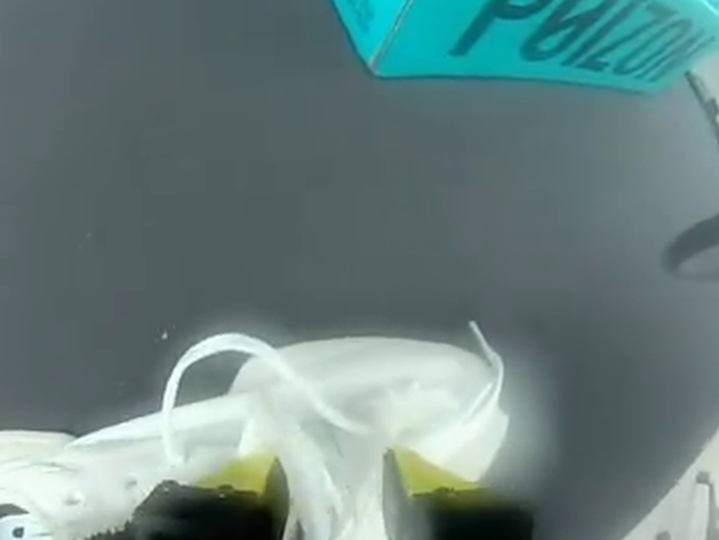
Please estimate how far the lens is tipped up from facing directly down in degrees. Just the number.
22

